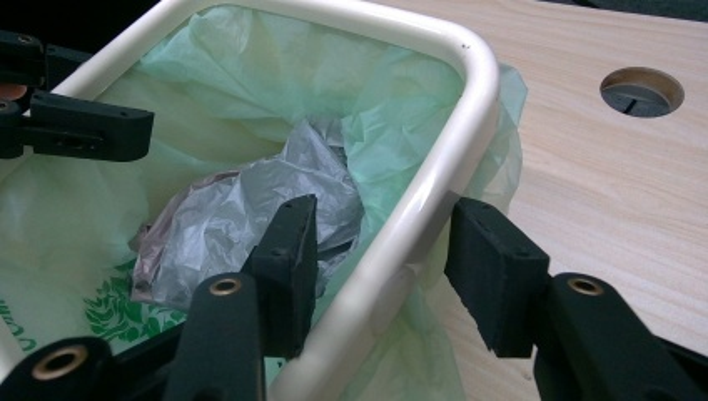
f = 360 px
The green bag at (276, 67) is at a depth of 174 millimeters.
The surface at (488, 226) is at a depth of 79 millimeters.
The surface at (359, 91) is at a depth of 160 millimeters.
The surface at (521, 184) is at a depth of 240 millimeters.
